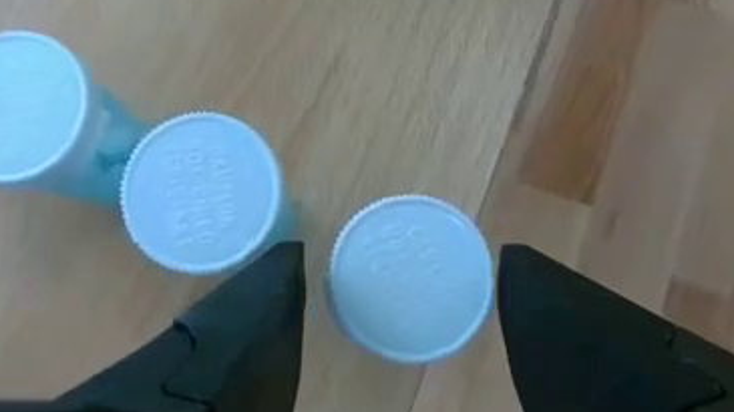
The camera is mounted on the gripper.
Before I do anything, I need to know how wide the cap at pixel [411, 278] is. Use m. 0.025
